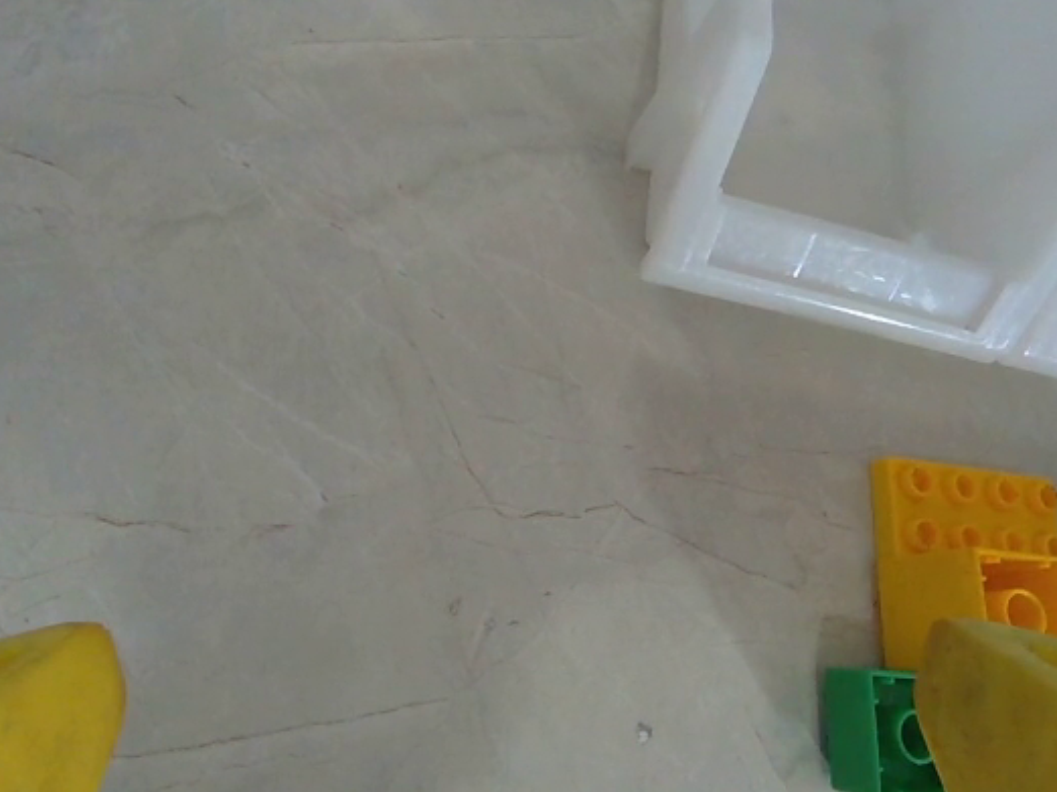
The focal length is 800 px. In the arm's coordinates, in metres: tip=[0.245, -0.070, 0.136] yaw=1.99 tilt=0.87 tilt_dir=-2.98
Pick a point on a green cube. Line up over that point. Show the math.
Green cube: at (879, 758)
Going straight down, the gripper lands at: (382, 673)
Gap right in the picture ~ 0.125 m
Gap up in the picture ~ -0.023 m
Picture right, in the arm's axes = (cos(yaw), sin(yaw)) = (cos(1.99), sin(1.99)) = (-0.407, 0.913)
Picture up, in the arm's axes = (-sin(yaw), cos(yaw)) = (-0.913, -0.407)
Move = gap right * picture right + gap up * picture up = 0.125 * (-0.407, 0.913) + (-0.023) * (-0.913, -0.407) = (-0.030, 0.123) m
Goal = tip + move = (0.245, -0.070) + (-0.030, 0.123) = (0.215, 0.053) m
Distance to move = sqrt((-0.030)**2 + 0.123**2) = 0.127 m
Lined up before the move (within 0.02 m)? 0.127 >= 0.02, so no
